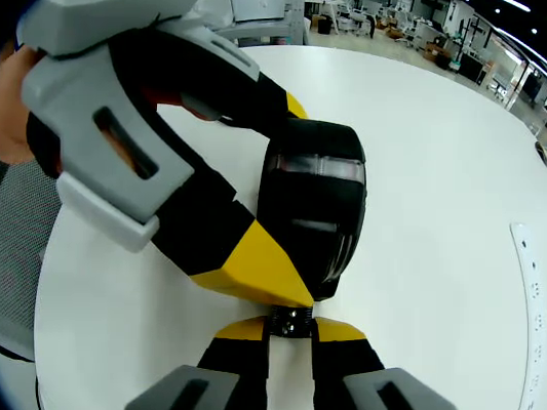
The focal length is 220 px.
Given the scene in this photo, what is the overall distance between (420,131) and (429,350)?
24.3 centimetres

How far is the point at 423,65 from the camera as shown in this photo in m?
2.33

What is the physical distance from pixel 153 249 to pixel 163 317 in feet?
0.18

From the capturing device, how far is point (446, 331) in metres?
0.10

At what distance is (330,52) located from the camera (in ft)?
1.20

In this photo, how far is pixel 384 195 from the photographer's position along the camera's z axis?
0.547 feet

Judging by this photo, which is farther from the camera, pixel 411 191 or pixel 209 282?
pixel 411 191

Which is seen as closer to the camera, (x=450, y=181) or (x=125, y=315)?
(x=125, y=315)

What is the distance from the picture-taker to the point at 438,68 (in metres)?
2.40

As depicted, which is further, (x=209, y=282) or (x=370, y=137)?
(x=370, y=137)

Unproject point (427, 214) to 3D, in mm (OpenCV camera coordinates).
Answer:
(133, 7, 155)

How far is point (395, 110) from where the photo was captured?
0.24m

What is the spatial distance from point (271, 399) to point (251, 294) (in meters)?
0.09

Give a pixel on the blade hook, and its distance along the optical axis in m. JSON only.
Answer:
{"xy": [290, 322], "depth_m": 0.104}

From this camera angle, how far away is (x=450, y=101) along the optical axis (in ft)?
0.92

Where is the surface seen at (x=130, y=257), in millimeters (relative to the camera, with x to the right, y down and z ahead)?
(-119, 41, 147)

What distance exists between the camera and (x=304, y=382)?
0.10 meters
